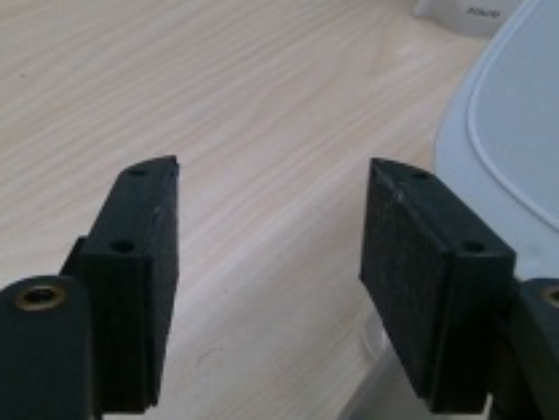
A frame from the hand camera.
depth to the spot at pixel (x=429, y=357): 8.7 centimeters
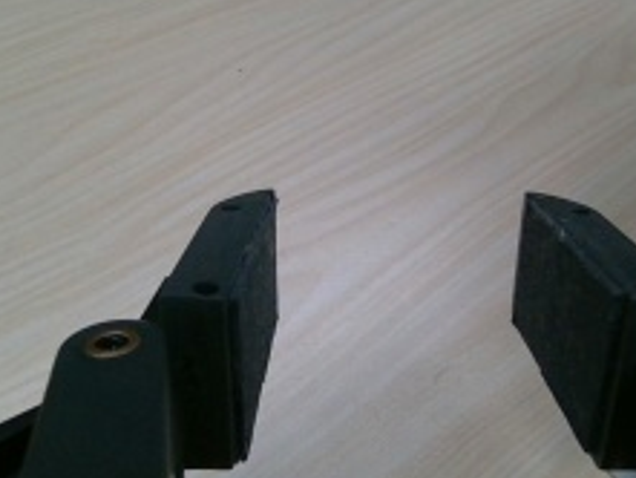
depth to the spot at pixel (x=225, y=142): 28.3 centimeters
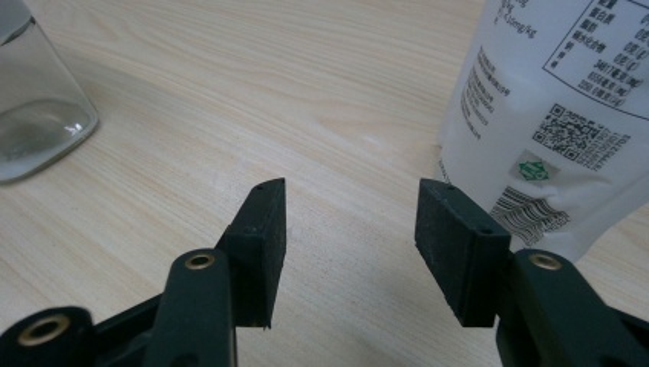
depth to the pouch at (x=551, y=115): 10.3 centimeters
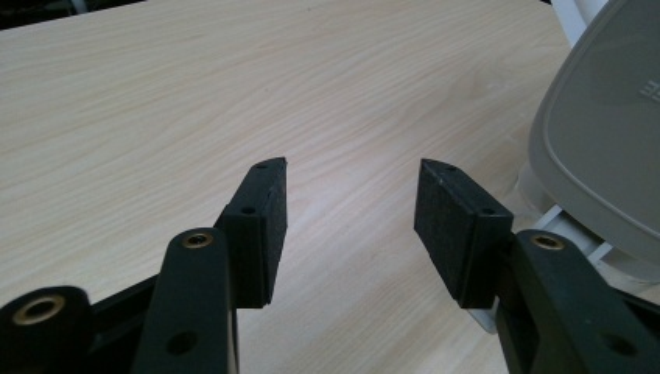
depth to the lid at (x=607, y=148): 11.2 centimeters
